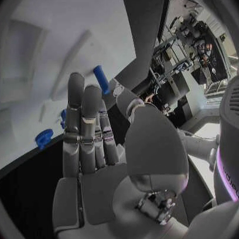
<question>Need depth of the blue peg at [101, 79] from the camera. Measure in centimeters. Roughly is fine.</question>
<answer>12</answer>
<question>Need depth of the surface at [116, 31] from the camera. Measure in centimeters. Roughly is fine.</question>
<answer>9</answer>
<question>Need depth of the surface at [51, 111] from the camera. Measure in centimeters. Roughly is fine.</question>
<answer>13</answer>
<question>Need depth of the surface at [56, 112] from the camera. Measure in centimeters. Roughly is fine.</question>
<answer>15</answer>
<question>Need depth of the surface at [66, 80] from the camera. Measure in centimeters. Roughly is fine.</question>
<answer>10</answer>
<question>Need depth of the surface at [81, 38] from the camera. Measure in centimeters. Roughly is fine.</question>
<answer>7</answer>
